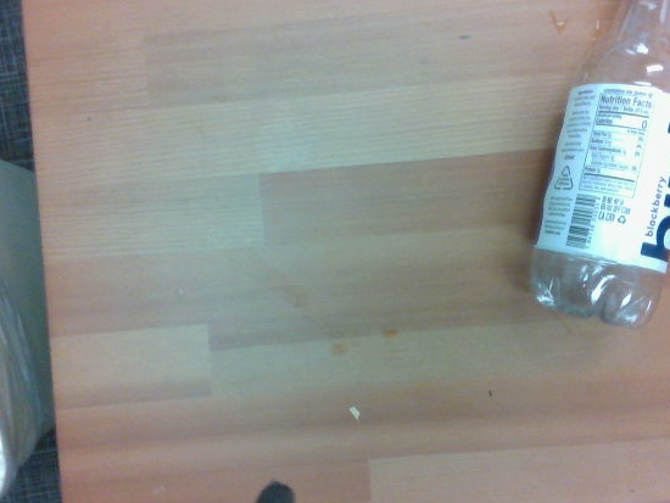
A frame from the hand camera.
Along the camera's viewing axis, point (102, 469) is 41.3 cm out.
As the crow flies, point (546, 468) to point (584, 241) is 13.5 cm.
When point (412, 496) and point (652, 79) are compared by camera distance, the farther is point (412, 496).
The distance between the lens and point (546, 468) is 41.2 cm.
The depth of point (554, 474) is 41.2 cm.
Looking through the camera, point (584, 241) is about 35.8 cm away.
